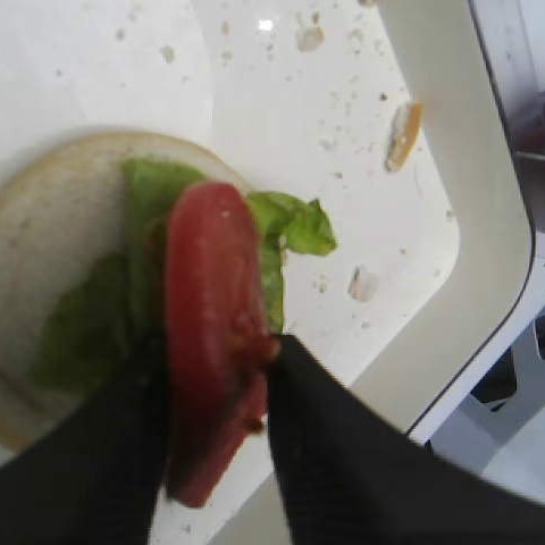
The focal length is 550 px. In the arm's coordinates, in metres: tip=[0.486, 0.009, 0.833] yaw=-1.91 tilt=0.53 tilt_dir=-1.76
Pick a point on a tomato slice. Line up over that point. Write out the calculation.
Tomato slice: pixel (214, 329)
Going straight down, the gripper lands at: (143, 308)
Gap right in the picture ≈ -0.011 m (as if seen from straight overhead; perspective puts the point's pixel right of the landing spot)
Gap up in the picture ≈ 0.019 m (as if seen from straight overhead; perspective puts the point's pixel below the landing spot)
Picture right, in the arm's axes = (cos(yaw), sin(yaw)) = (cos(-1.91), sin(-1.91)) = (-0.333, -0.943)
Picture up, in the arm's axes = (-sin(yaw), cos(yaw)) = (0.943, -0.333)
Move = gap right × picture right + gap up × picture up = -0.011 × (-0.333, -0.943) + 0.019 × (0.943, -0.333) = (0.022, 0.004) m
Target = tip + move = (0.486, 0.009) + (0.022, 0.004) = (0.508, 0.013) m
Length of the move = √(0.022² + 0.004²) = 0.022 m
Lined up before moving (within 0.02 m)? 0.022 ≥ 0.02, so no
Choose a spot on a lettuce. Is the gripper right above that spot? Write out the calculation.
Lettuce: pixel (108, 329)
Going straight down, the gripper lands at: (143, 308)
Gap right in the picture ≈ -0.016 m
Gap up in the picture ≈ 0.004 m
Picture right, in the arm's axes = (cos(yaw), sin(yaw)) = (cos(-1.91), sin(-1.91)) = (-0.333, -0.943)
Picture up, in the arm's axes = (-sin(yaw), cos(yaw)) = (0.943, -0.333)
Move = gap right × picture right + gap up × picture up = -0.016 × (-0.333, -0.943) + 0.004 × (0.943, -0.333) = (0.009, 0.014) m
Target = tip + move = (0.486, 0.009) + (0.009, 0.014) = (0.495, 0.023) m
Length of the move = √(0.009² + 0.014²) = 0.017 m
Lined up (within 0.02 m)? 0.017 < 0.02, so yes
